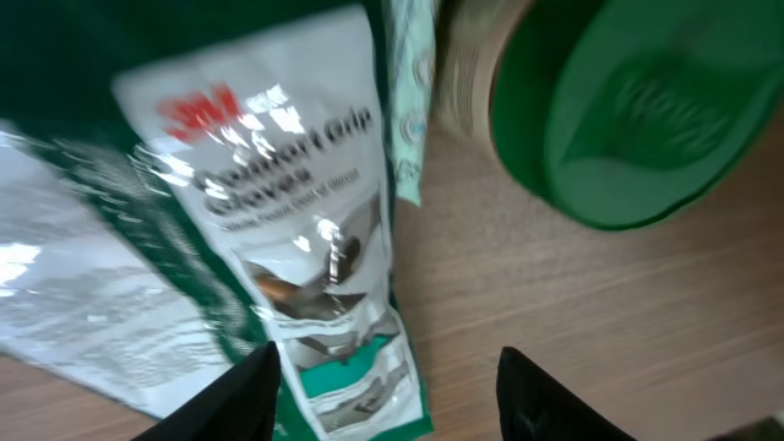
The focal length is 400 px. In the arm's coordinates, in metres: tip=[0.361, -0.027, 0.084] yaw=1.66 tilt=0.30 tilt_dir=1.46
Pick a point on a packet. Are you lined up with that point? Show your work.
Packet: pixel (205, 120)
Going straight down, the gripper lands at: (348, 260)
Offset right in the image ≈ -0.034 m
Offset up in the image ≈ 0.052 m
Image right, in the arm's axes = (cos(yaw), sin(yaw)) = (cos(1.66), sin(1.66)) = (-0.089, 0.996)
Image up, in the arm's axes = (-sin(yaw), cos(yaw)) = (-0.996, -0.089)
Move = offset right × image right + offset up × image up = -0.034 × (-0.089, 0.996) + 0.052 × (-0.996, -0.089) = (-0.049, -0.038) m
Goal = tip + move = (0.361, -0.027) + (-0.049, -0.038) = (0.312, -0.065) m
Distance to move = √((-0.049)² + (-0.038)²) = 0.062 m
Lined up (within 0.02 m)? 0.062 ≥ 0.02, so no
